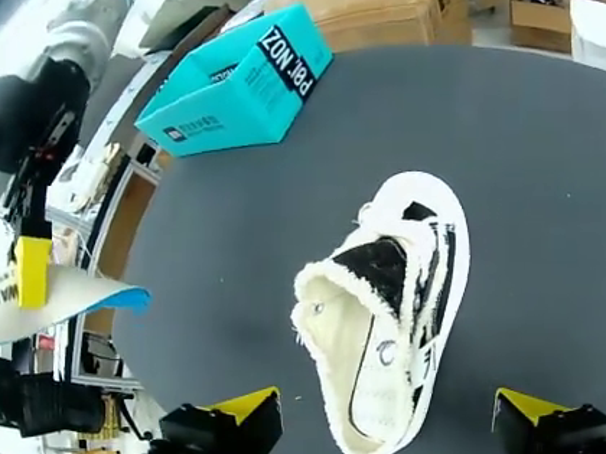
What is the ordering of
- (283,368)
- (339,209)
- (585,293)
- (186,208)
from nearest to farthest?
(585,293), (283,368), (339,209), (186,208)

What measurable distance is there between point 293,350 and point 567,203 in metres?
0.333

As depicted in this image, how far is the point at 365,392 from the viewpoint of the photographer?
209mm

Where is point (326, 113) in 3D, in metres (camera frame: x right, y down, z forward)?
(0.029, -0.179, 0.455)

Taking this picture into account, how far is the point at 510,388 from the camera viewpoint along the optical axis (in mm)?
184

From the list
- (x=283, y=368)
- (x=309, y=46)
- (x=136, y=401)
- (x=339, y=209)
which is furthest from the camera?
(x=136, y=401)

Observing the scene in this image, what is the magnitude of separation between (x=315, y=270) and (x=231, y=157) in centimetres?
40.7

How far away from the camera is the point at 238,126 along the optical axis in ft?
1.524

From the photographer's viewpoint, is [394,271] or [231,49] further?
[231,49]

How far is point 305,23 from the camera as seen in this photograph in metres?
0.447

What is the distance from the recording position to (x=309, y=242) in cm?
35.9

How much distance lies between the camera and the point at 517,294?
0.214 metres

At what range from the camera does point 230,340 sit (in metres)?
0.367

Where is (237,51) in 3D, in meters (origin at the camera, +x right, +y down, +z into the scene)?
(-0.168, -0.388, 0.583)

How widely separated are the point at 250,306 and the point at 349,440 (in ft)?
0.691

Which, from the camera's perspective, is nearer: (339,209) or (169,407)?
(339,209)

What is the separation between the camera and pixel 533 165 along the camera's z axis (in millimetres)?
254

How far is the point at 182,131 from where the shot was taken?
21.29 inches

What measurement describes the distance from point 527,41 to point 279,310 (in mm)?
1683

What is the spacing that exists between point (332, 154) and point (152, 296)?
1.337 ft

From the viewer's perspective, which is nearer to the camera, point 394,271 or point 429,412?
point 394,271

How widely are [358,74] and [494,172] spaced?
0.303 metres

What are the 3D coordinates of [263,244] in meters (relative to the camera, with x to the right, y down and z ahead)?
(-0.053, 0.022, 0.399)
